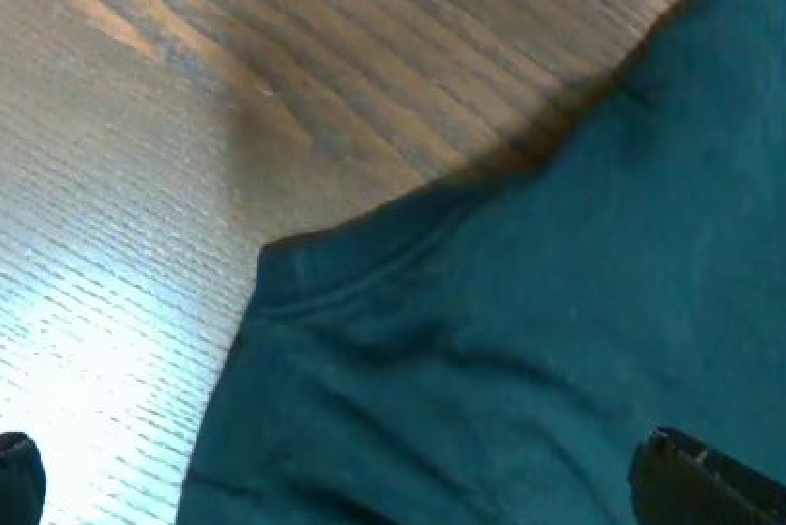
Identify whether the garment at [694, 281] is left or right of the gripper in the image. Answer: right
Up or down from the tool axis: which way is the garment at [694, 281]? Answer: down
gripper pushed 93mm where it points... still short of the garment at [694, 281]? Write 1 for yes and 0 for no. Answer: 1
